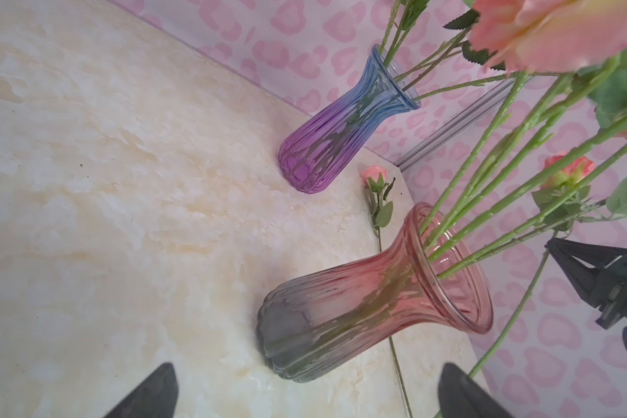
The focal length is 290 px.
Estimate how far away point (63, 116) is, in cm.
29.6
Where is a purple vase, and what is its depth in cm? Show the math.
Position in the image: (332, 135)
Endpoints: (282, 175), (393, 79)
Size in the image = sqrt((393 - 282)^2 + (175 - 79)^2) = 147 px
Physical size: about 21.5 cm
Distance = focal length * physical size / size in the image = 290 * 21.5 / 147 = 42.4 cm
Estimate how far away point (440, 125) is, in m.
0.84
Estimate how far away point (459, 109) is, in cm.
80.3
